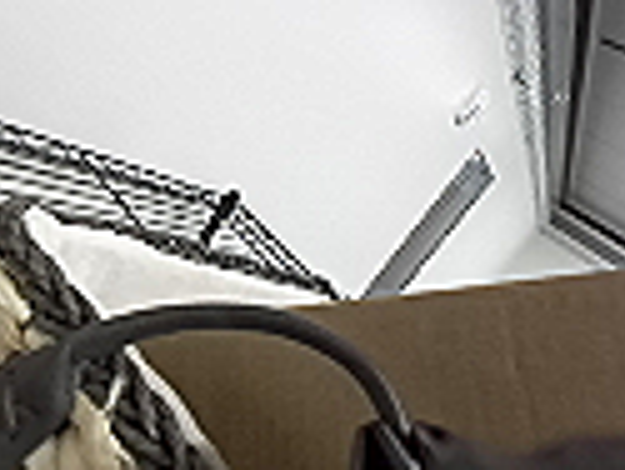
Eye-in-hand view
Question: I'd like to know which is nearer the camera: pixel [17, 162] or pixel [207, 27].
A) pixel [207, 27]
B) pixel [17, 162]
Answer: B

Question: What's the range from the camera to pixel [142, 157]?
A) 69.7 cm
B) 46.3 cm
Answer: A

Question: Find the depth of pixel [382, 52].
A) 96.3 cm
B) 151.8 cm
Answer: A

Question: what depth is pixel [2, 57] at
A) 106.6 cm
B) 51.7 cm
Answer: B

Question: Kindly provide the distance between pixel [72, 92] and pixel [2, 57].
A) 17.6 cm
B) 4.0 cm
C) 1.9 cm
D) 8.4 cm
Answer: D

